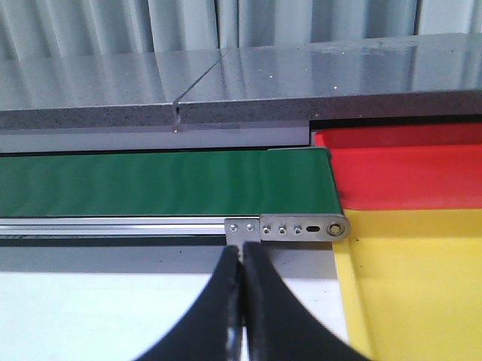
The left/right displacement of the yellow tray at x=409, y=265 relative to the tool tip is 16.1 cm right.
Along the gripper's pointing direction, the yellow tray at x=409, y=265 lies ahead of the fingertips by 21.2 cm.
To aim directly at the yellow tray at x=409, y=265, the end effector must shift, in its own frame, down.
